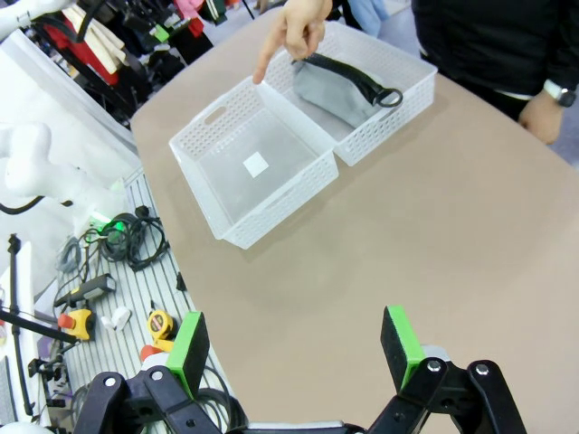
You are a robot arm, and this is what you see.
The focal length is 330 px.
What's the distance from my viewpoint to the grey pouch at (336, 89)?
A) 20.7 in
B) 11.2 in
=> A
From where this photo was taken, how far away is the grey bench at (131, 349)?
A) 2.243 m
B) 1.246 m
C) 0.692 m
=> C
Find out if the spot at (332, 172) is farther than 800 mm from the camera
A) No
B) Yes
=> A
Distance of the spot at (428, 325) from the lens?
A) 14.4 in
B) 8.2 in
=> A
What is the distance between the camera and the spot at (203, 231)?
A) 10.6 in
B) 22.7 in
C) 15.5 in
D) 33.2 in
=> B
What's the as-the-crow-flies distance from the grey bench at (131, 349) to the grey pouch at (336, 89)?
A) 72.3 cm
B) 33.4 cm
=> A
